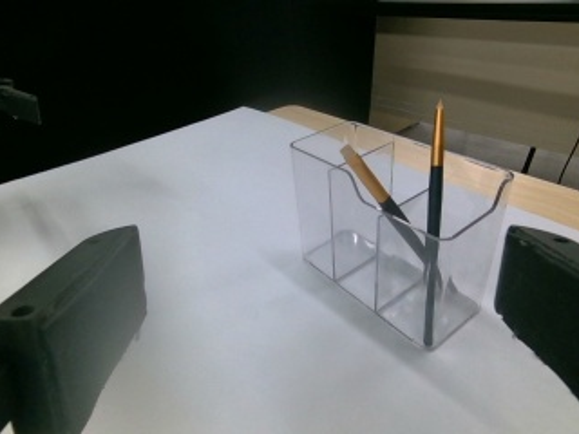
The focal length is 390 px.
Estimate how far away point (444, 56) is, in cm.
145.1
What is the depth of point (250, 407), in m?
0.217
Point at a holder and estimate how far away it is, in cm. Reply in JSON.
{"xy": [411, 273], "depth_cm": 21.6}
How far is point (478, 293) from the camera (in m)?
0.243
